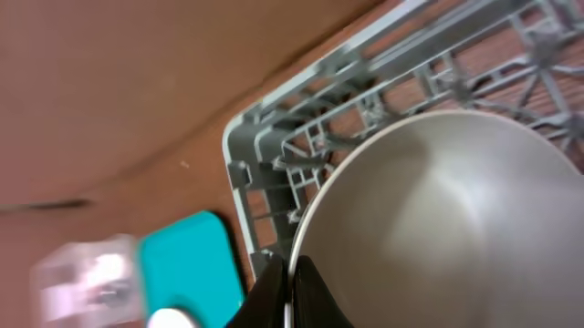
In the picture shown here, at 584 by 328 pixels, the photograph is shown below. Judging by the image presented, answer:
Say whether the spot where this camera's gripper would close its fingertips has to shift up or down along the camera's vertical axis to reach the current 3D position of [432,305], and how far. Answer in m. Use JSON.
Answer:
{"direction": "down", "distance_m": 0.027}

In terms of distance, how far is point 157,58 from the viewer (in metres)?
0.307

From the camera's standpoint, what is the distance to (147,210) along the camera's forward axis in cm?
61.4

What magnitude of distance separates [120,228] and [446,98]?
0.717 metres

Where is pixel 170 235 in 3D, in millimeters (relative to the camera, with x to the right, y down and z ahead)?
(-224, 137, 555)

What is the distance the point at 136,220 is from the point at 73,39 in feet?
1.577

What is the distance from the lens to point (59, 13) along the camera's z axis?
22.3 cm

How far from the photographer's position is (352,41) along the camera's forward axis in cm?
22.7

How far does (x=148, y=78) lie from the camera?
1.101ft

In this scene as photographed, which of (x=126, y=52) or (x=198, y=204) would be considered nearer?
(x=126, y=52)

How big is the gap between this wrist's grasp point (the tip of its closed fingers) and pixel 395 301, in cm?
6.1

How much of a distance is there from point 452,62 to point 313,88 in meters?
0.125

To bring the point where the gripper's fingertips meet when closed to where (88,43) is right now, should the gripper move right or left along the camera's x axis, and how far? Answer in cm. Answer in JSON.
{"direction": "left", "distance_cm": 17.7}

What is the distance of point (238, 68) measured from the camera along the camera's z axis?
369mm

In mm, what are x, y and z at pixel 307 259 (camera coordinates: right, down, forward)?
(5, 29, 88)

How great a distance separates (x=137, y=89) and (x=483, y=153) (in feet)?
1.170

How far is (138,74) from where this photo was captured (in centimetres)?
32.1

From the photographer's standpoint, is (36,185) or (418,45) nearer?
(418,45)

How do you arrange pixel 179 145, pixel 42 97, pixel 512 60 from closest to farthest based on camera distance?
1. pixel 512 60
2. pixel 42 97
3. pixel 179 145

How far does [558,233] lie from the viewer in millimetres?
112

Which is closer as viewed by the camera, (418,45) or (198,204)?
(418,45)

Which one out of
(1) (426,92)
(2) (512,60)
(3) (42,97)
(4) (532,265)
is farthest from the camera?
(3) (42,97)

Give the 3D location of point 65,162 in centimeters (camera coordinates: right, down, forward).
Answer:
(-37.6, 0.0, 49.2)

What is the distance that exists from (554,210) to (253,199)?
10.37 inches

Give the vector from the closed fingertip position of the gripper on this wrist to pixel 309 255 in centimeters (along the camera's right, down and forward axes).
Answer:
(0.8, -0.1, 1.2)

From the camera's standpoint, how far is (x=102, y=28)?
24.7cm

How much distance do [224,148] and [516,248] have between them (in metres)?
0.261
